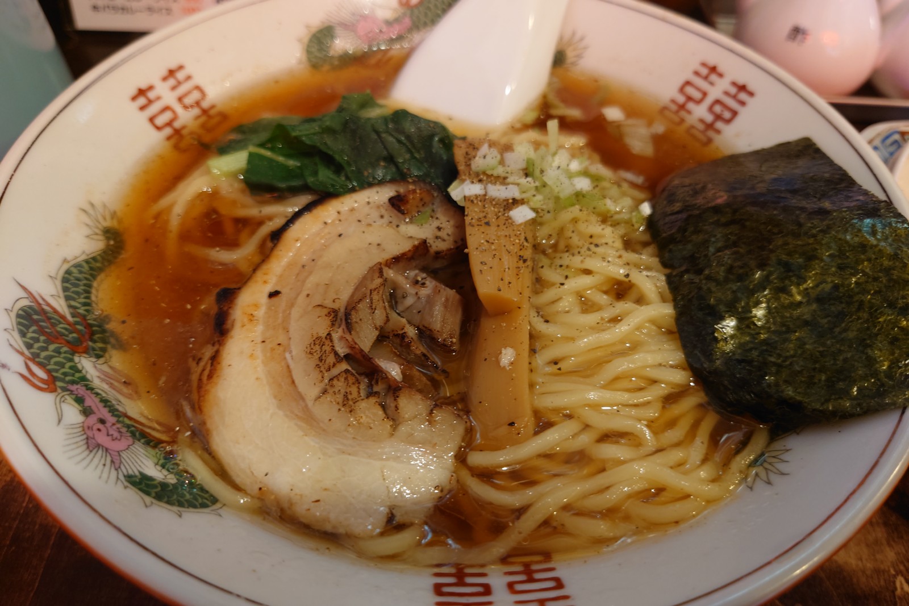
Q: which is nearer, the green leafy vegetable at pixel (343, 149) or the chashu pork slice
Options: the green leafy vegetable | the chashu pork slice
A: the chashu pork slice
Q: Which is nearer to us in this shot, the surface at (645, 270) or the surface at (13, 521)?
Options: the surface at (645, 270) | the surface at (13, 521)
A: the surface at (13, 521)
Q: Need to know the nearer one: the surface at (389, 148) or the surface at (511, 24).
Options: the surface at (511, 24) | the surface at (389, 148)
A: the surface at (389, 148)
